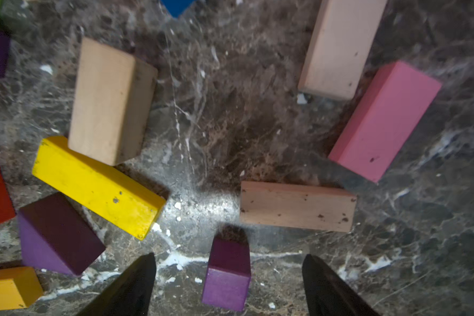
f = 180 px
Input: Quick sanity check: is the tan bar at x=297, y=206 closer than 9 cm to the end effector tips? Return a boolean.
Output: true
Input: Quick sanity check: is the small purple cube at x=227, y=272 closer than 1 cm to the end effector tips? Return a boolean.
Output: false
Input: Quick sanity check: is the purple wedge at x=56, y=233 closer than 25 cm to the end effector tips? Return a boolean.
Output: true
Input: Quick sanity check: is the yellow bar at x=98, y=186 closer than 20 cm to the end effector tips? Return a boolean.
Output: true
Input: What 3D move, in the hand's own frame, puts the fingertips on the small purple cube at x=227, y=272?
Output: 0.1 cm to the left, then 2.6 cm down, then 1.2 cm forward
